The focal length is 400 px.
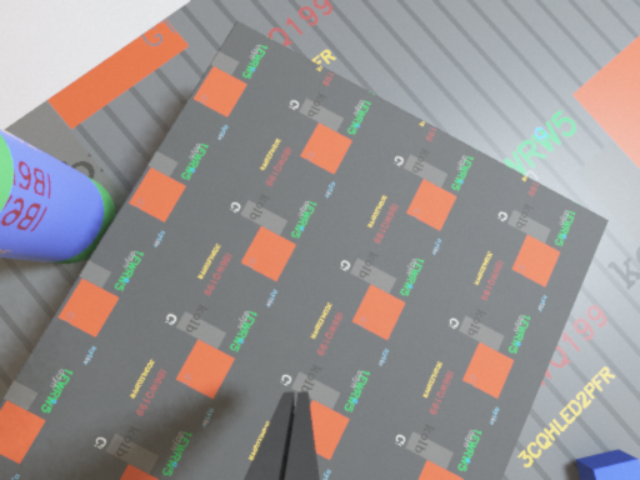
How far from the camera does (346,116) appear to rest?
0.17m

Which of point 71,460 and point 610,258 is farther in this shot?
point 610,258

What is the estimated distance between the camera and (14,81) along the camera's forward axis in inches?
42.66

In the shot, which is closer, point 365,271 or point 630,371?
point 365,271

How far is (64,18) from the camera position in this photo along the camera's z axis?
111.6cm

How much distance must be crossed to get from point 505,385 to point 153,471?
0.14 meters

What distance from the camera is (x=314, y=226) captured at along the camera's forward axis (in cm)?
16.8

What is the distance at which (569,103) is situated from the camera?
0.25 m

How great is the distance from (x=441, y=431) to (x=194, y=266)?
0.12m

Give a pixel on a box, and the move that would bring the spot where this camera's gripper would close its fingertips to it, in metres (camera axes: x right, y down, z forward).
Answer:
(303, 293), offset (0.000, -0.029, 0.038)

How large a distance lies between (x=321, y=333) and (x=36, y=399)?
0.367ft

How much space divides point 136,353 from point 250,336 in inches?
1.76

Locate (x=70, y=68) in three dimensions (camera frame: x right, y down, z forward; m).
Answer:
(-0.692, -0.477, 1.100)

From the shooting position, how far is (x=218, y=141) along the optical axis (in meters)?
0.17

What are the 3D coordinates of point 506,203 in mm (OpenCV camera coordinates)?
(83, -16, 176)

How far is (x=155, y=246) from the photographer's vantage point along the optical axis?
16.2 centimetres

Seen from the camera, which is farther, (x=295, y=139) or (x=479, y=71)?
(x=479, y=71)

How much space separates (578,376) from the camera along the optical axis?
23.1 cm
